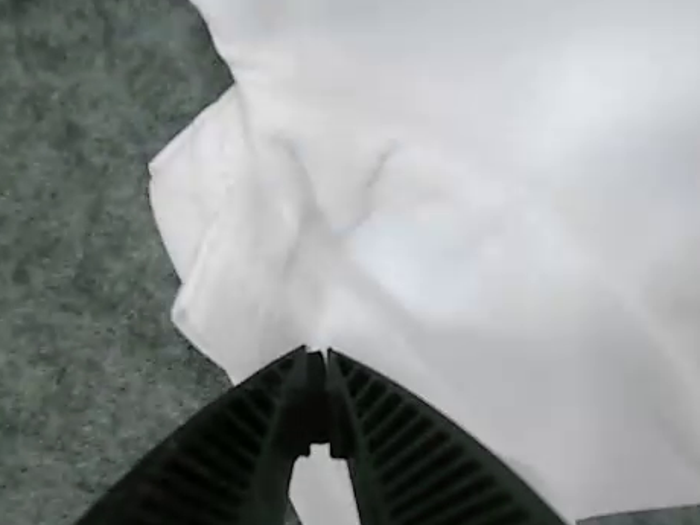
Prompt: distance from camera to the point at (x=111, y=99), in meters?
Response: 0.126m.

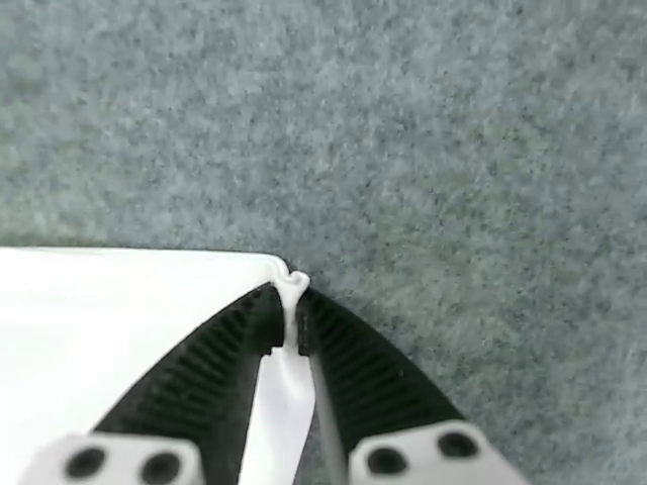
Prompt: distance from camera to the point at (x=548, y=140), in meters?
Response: 0.123m.

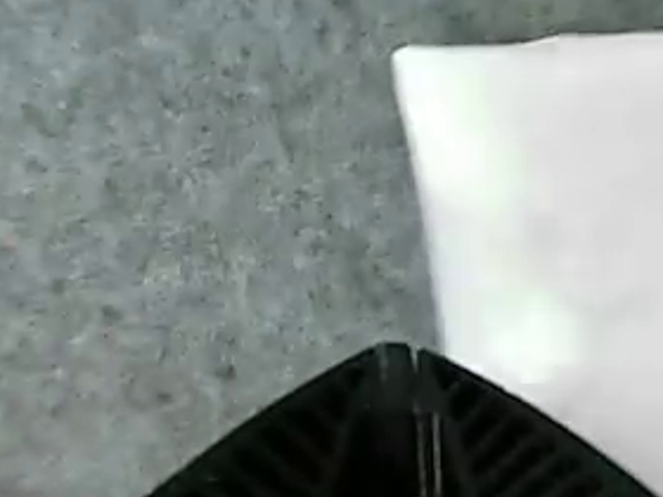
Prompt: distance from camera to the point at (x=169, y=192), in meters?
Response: 0.198m.

